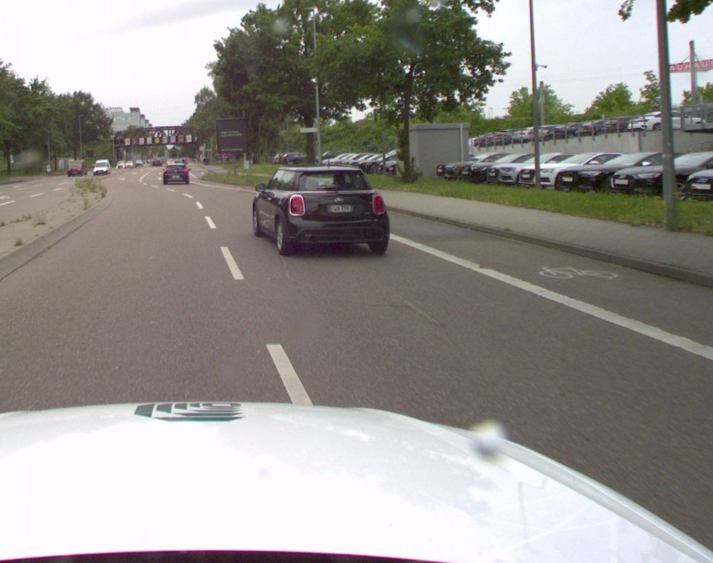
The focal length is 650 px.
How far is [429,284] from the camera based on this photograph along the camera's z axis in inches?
326

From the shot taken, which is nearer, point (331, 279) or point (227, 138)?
point (331, 279)

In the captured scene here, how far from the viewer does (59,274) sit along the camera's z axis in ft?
26.3

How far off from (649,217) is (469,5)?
15420 mm

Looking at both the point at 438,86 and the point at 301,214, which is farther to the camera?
the point at 438,86

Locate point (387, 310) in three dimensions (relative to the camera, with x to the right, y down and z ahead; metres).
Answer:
(0.22, 0.26, 6.85)

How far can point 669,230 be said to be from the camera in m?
12.5

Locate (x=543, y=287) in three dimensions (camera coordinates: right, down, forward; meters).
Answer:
(1.97, -0.01, 8.36)

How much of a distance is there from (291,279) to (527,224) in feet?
22.9

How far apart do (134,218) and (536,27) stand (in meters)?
14.8

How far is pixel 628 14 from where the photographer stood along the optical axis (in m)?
13.8

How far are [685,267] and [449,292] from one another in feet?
10.6

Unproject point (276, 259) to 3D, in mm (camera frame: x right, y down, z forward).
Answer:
(-1225, -303, 9765)

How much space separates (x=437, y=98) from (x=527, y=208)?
10.6m

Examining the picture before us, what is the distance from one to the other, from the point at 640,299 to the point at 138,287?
530 centimetres

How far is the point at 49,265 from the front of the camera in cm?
867

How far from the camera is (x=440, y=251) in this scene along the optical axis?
11.1 m

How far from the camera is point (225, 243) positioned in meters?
11.3

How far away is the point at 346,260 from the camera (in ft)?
32.3

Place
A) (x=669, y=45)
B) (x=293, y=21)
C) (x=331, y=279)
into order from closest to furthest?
(x=331, y=279)
(x=669, y=45)
(x=293, y=21)

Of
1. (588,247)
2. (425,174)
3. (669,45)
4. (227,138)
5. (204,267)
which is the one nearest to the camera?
(204,267)

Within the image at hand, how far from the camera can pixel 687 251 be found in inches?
407

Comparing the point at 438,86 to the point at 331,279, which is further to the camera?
the point at 438,86
